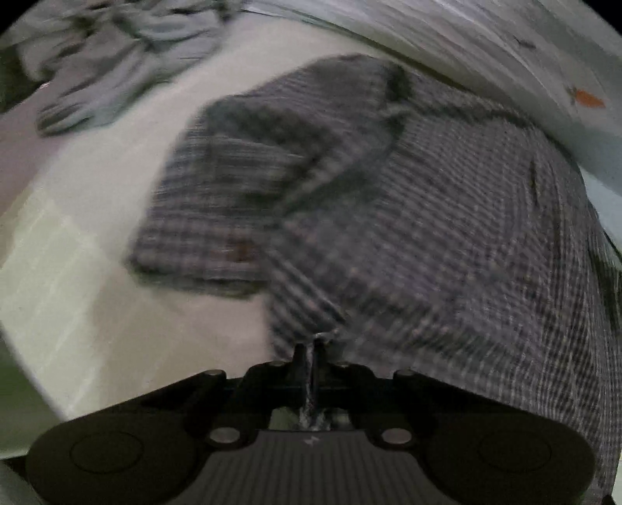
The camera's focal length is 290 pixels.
For this image, determine the depth of the point at (93, 224). A rough figure will do.
19 cm.
The point at (365, 281) to the point at (477, 230), how far? A rough figure will do.
14 cm.
Tell me the distance between the camera and the point at (112, 169). A rough figure will do.
21 cm.
What is the distance between the camera and the point at (365, 281)? A rough figure will do.
21 cm.
Is the point at (329, 153) out past 12 cm from the camera? Return a boolean.
True
How far apart, point to point, are the point at (93, 224) and the point at (431, 219)? A rough figure will do.
30 cm.
What is the distance between the camera and the point at (431, 219)? A rough figure will do.
24 cm.
